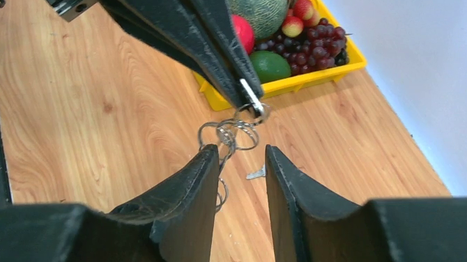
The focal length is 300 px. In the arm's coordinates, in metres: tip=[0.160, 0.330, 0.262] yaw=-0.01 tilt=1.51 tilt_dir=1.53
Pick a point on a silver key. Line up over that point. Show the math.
Silver key: at (256, 175)
Spot straight below the gripper: (146, 249)
Gap right in the picture ≈ 0.137 m
Gap up in the picture ≈ 0.112 m
Picture right, in the arm's axes = (cos(yaw), sin(yaw)) = (cos(-0.01), sin(-0.01)) = (1.000, -0.010)
Picture up, in the arm's axes = (-sin(yaw), cos(yaw)) = (0.010, 1.000)
Move = gap right · picture right + gap up · picture up = 0.137 · (1.000, -0.010) + 0.112 · (0.010, 1.000) = (0.138, 0.111) m
Target = tip + move = (0.160, 0.330) + (0.138, 0.111) = (0.298, 0.441) m
Length of the move = √(0.138² + 0.111²) = 0.177 m
Lined up already (within 0.02 m)? 0.177 ≥ 0.02, so no
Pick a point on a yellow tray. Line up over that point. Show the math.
Yellow tray: at (291, 83)
Spot straight below the gripper: (146, 249)
Gap right in the picture ≈ 0.170 m
Gap up in the picture ≈ 0.252 m
Picture right, in the arm's axes = (cos(yaw), sin(yaw)) = (cos(-0.01), sin(-0.01)) = (1.000, -0.010)
Picture up, in the arm's axes = (-sin(yaw), cos(yaw)) = (0.010, 1.000)
Move = gap right · picture right + gap up · picture up = 0.170 · (1.000, -0.010) + 0.252 · (0.010, 1.000) = (0.173, 0.250) m
Target = tip + move = (0.160, 0.330) + (0.173, 0.250) = (0.333, 0.580) m
Length of the move = √(0.173² + 0.250²) = 0.304 m
Lined up already (within 0.02 m)? 0.304 ≥ 0.02, so no
